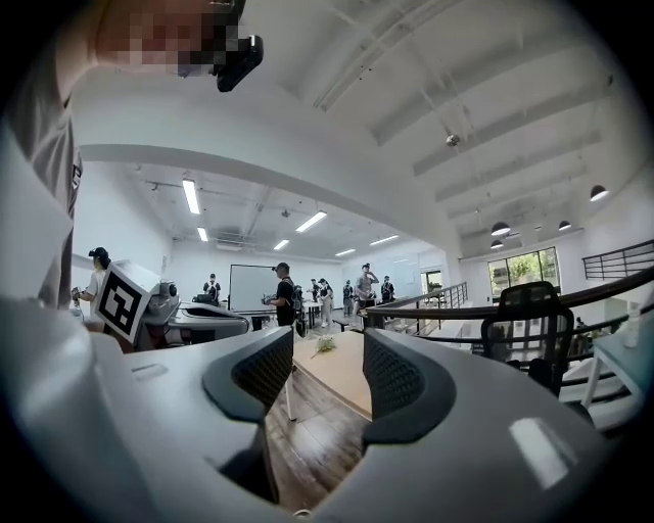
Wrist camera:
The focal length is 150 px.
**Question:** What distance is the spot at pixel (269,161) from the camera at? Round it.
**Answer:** 1.1 meters

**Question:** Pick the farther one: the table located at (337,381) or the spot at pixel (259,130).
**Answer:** the spot at pixel (259,130)

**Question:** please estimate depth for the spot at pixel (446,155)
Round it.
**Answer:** 2.5 meters

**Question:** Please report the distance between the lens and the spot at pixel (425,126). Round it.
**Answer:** 2.0 meters

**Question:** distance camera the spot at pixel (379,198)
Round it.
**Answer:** 2.0 meters

